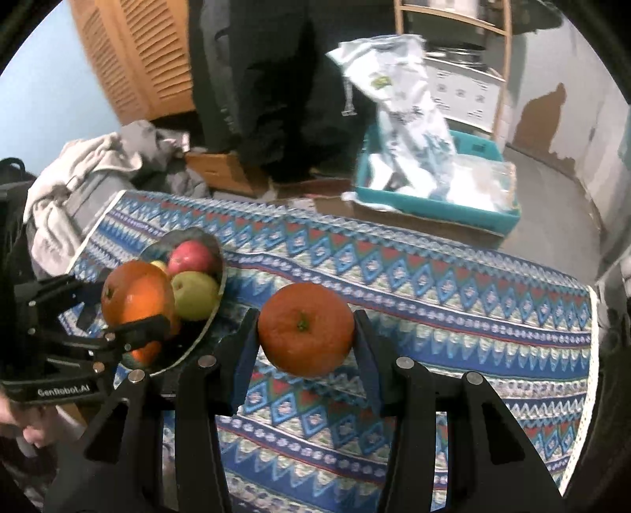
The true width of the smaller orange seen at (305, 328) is 42 mm.
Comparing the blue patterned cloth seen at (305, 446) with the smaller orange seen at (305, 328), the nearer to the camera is the smaller orange.
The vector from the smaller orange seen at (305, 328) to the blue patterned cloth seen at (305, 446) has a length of 218 mm.
